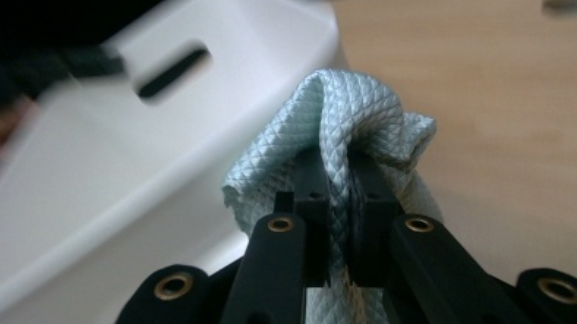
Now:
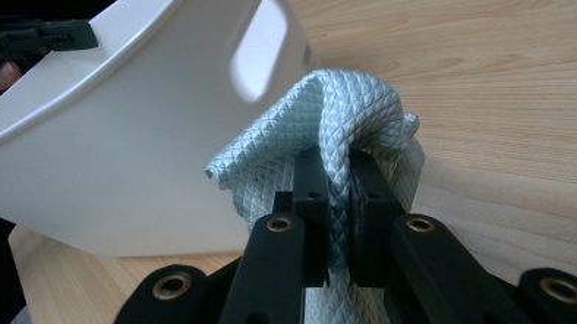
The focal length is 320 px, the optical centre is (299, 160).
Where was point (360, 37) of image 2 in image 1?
[423, 75]
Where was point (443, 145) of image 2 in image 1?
[545, 245]
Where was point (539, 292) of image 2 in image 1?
on the gripper
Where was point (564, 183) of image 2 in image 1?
out of view
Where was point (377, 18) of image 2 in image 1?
[442, 55]
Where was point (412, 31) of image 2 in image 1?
[489, 80]
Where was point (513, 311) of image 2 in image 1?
on the gripper
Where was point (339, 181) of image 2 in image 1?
moved
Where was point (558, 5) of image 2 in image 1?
out of view
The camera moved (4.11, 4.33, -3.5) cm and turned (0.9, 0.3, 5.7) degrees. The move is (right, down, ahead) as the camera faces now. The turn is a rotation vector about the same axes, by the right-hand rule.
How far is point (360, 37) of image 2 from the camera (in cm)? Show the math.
In image 1: (423, 75)
Lens distortion: small
Corrected for the turn = (423, 75) rotated by (-0.9, -0.3, -5.7) degrees = (412, 69)
Shift in x = 412 - 360 = 52 px
Pixels from centre = 412 - 299 = 113 px
Depth = (focal length × move right - pixels from centre × move ahead) / shift = (320 × 4.11 - 113 × (-3.5)) / 52 = (1315.2 - (-395.5)) / 52 = 1710.7 / 52 = 32.9 cm
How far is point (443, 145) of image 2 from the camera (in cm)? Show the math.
In image 1: (545, 245)
Lens distortion: small
Corrected for the turn = (545, 245) rotated by (-0.9, -0.3, -5.7) degrees = (551, 225)
Shift in x = 551 - 443 = 108 px
Pixels from centre = 551 - 299 = 252 px
Depth = (focal length × move right - pixels from centre × move ahead) / shift = (320 × 4.11 - 252 × (-3.5)) / 108 = (1315.2 - (-882)) / 108 = 2197.2 / 108 = 20.3 cm
